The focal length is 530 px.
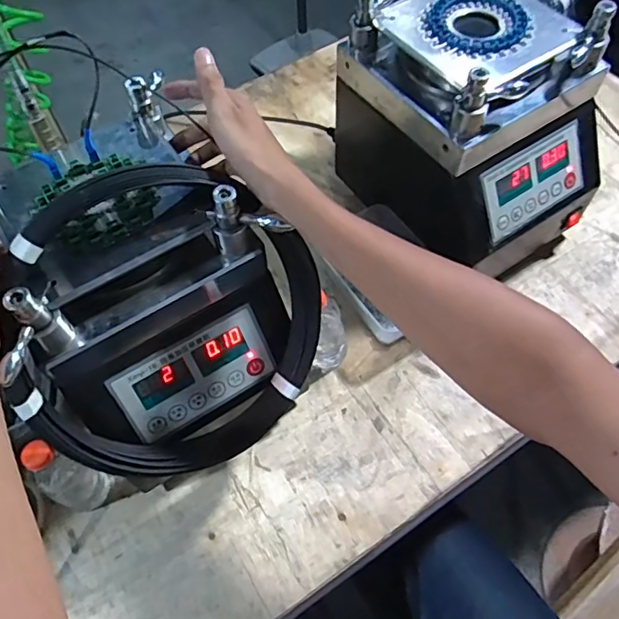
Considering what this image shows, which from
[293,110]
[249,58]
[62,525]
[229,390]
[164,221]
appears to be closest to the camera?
[164,221]

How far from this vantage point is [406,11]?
23.76 inches

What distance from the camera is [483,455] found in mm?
617

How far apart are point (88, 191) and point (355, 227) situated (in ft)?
0.685

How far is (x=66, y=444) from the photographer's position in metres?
0.447

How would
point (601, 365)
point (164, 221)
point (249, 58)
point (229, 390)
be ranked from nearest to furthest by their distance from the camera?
point (601, 365)
point (164, 221)
point (229, 390)
point (249, 58)

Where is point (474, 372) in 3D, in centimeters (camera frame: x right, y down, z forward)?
(11.1, 4.2, 35.9)

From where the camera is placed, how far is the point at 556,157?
0.639 metres

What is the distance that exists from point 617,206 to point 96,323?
73.6 cm

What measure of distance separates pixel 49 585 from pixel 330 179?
67.9cm

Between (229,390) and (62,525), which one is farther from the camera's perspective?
(62,525)

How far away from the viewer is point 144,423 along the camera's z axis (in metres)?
0.510

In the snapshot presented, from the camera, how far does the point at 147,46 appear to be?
7.769ft

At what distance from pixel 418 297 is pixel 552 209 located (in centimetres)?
39.9

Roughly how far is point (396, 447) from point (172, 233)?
360 millimetres

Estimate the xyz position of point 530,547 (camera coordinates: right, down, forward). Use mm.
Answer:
(516, 556, 1254)

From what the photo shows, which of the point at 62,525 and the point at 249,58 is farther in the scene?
the point at 249,58

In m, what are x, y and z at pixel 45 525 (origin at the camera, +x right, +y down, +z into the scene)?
(-0.300, 0.245, 0.600)

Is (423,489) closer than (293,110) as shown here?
Yes

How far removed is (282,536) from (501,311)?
37.1 cm

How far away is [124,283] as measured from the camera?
0.477m

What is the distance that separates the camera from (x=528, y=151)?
2.019ft

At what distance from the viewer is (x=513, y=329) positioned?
1.130 ft
